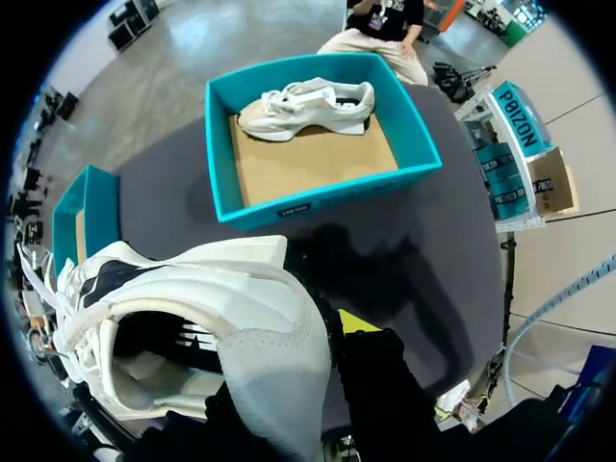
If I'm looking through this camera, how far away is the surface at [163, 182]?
379mm
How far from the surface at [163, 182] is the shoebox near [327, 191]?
423mm
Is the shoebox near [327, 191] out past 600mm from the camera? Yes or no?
No
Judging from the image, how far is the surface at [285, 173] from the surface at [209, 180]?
176mm
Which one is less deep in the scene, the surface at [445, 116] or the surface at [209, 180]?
The surface at [209, 180]
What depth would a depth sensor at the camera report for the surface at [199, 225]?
384mm
